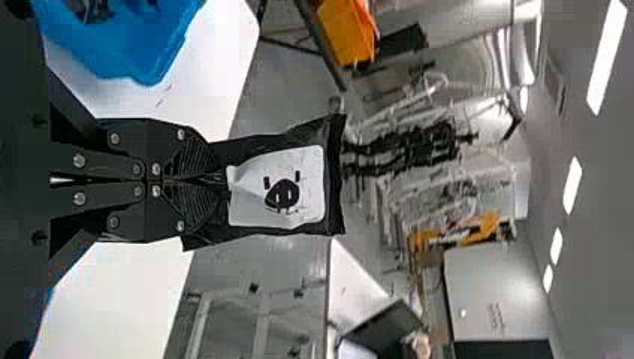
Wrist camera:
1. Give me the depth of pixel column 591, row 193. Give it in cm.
432 centimeters.
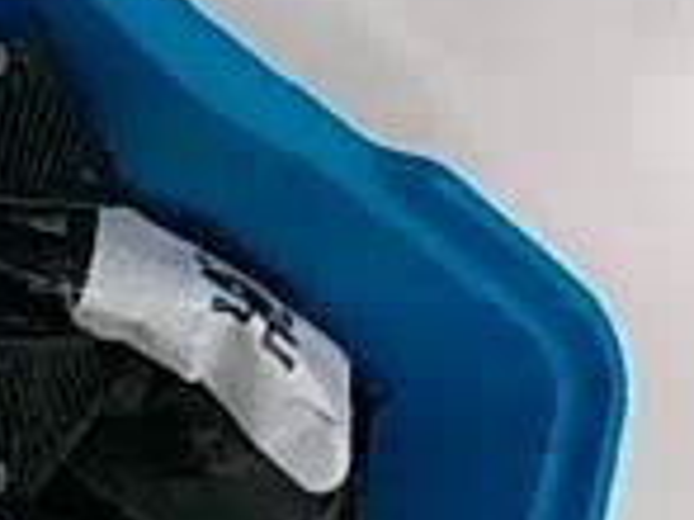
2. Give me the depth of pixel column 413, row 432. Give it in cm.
26 centimeters.
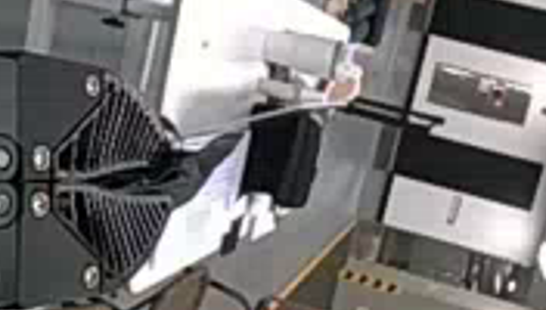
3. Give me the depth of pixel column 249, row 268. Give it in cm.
486 centimeters.
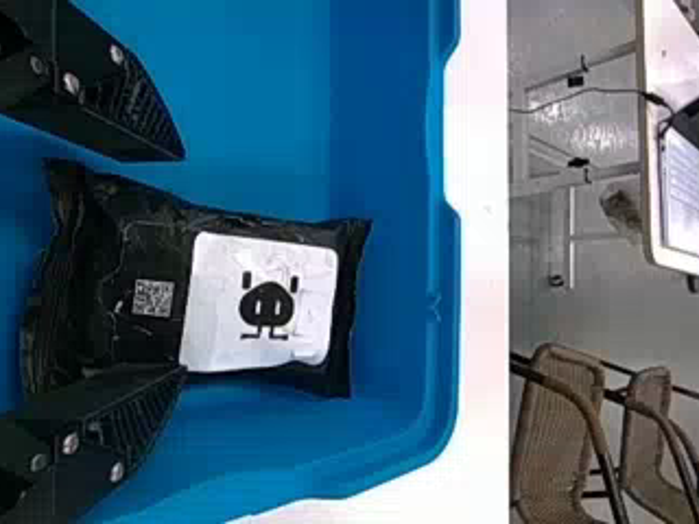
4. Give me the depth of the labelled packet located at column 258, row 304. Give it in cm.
20 centimeters.
